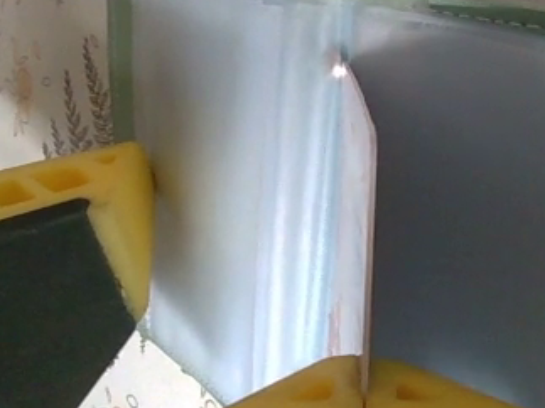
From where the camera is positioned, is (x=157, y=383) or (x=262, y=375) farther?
(x=157, y=383)

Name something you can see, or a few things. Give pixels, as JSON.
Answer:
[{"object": "thin card", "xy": [355, 225]}]

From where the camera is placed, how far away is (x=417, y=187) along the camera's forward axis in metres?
0.112

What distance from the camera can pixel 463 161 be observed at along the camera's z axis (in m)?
0.104

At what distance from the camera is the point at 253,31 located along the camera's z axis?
0.140m

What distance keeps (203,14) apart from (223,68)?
0.014m

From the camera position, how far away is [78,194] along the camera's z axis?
14.3 cm

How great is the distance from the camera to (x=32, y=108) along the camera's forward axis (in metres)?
0.245

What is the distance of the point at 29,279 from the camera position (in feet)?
0.433

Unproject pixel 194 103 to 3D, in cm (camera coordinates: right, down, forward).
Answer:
(-1.9, -2.5, 16.3)

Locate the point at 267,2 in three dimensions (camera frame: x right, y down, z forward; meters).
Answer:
(-0.001, -0.042, 0.136)

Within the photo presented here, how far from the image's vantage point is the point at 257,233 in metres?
0.152

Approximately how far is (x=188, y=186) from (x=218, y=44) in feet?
0.127

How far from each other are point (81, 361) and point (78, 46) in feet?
0.341

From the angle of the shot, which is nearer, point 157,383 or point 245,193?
point 245,193

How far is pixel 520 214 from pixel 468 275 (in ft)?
0.048

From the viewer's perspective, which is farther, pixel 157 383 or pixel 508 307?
pixel 157 383

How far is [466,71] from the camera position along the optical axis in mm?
100
